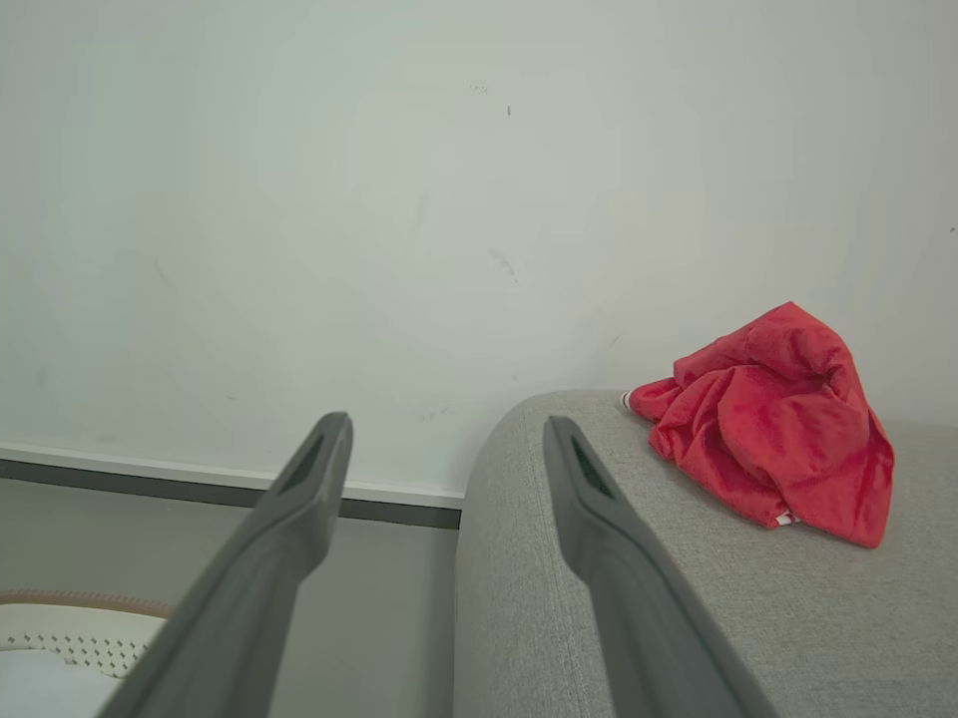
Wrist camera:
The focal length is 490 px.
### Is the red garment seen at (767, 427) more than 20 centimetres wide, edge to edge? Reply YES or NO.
NO

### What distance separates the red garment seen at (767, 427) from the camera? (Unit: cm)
roughly 31.8 centimetres

